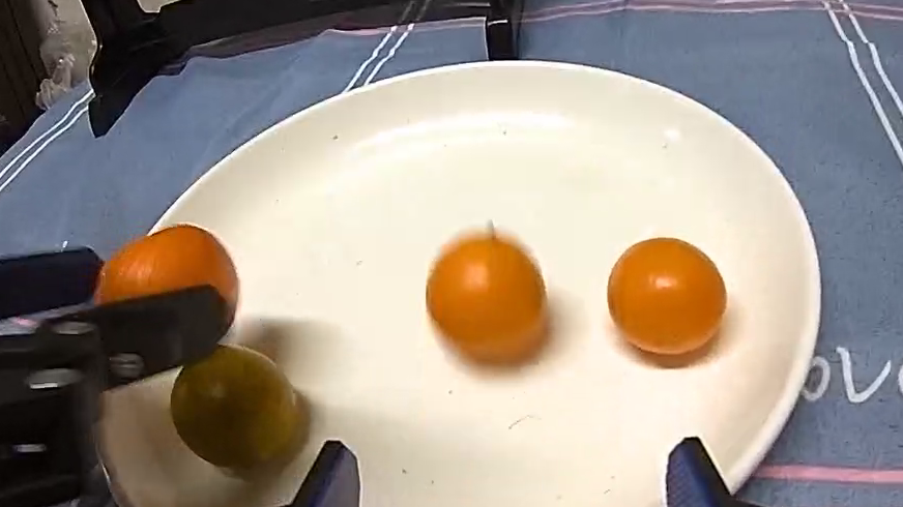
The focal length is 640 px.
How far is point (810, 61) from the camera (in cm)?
30.4
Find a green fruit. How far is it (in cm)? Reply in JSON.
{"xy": [236, 408], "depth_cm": 16.5}
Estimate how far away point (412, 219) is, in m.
0.259
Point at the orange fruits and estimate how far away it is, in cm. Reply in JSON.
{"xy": [666, 296], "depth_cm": 17.6}
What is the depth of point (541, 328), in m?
0.191
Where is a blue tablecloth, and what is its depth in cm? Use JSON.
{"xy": [889, 133], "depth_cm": 25.3}
